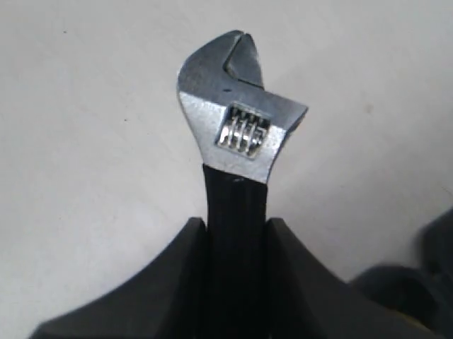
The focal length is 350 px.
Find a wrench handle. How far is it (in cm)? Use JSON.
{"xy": [235, 313], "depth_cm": 10.0}
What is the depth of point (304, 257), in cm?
9.0
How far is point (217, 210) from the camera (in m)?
0.103
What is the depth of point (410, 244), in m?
0.188
